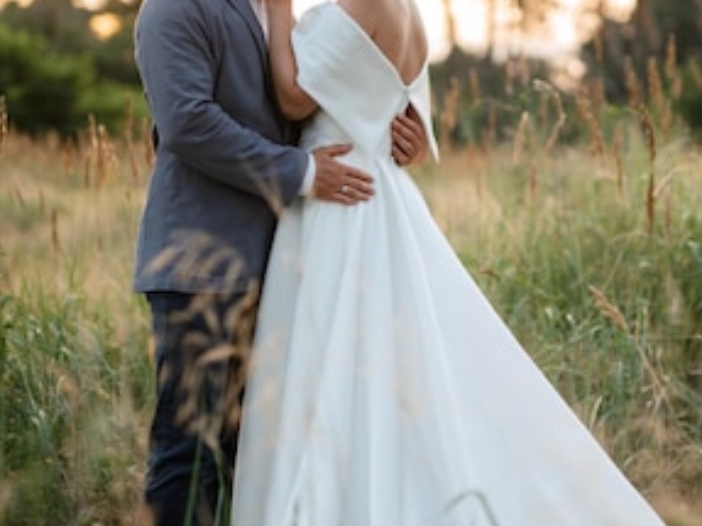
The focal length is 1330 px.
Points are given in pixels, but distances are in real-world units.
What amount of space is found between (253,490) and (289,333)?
427 millimetres

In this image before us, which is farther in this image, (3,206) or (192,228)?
(3,206)

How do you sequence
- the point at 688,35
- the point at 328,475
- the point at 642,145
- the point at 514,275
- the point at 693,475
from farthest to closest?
1. the point at 688,35
2. the point at 642,145
3. the point at 514,275
4. the point at 693,475
5. the point at 328,475

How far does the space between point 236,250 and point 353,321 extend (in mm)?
418

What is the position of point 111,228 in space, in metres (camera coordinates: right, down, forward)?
(-1.22, -0.18, 7.00)

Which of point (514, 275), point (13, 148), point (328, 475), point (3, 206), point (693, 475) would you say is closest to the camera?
point (328, 475)

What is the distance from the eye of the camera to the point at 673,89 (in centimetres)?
636

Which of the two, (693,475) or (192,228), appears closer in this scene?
(192,228)

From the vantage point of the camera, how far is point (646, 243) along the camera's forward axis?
567cm

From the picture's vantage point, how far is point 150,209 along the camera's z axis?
3849mm

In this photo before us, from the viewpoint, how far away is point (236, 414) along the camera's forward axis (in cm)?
379

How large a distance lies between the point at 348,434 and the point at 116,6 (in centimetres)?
3575

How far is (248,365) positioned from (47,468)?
1.44m

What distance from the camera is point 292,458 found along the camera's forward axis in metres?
3.48

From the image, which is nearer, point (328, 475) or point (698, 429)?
point (328, 475)

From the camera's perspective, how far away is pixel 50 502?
4.76 metres

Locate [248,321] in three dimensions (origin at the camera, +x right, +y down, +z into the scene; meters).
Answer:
(-0.28, 0.16, 3.75)

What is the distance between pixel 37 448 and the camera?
478 cm

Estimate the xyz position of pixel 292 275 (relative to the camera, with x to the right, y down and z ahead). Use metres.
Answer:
(-0.16, 0.03, 3.69)

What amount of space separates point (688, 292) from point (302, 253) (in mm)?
2334

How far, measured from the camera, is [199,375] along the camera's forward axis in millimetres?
3666

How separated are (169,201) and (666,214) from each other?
2.47 m

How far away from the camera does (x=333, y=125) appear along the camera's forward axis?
3.78 metres
